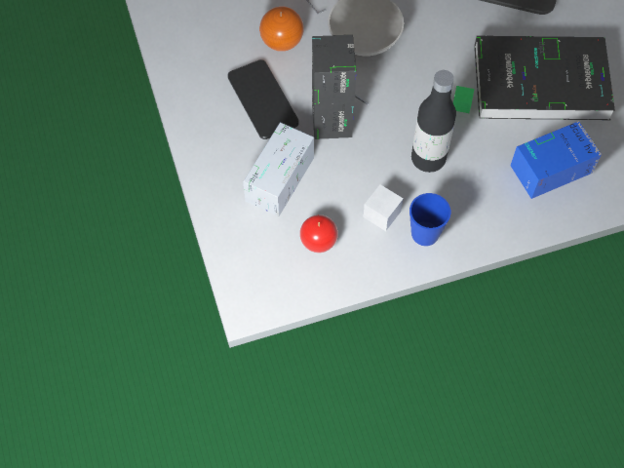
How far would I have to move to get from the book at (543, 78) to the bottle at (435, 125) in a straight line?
roughly 0.29 m
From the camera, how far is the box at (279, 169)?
roughly 1.68 m
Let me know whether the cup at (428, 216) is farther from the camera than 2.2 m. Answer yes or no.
no
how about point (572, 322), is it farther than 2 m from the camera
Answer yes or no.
yes
